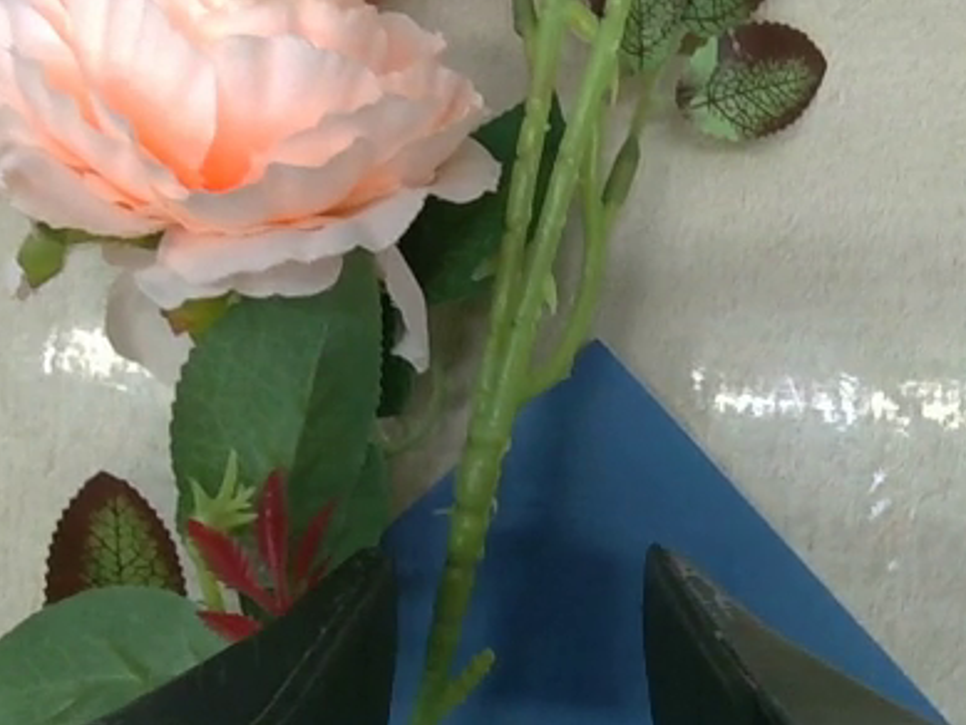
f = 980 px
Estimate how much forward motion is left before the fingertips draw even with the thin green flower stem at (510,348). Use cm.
approximately 2.7 centimeters
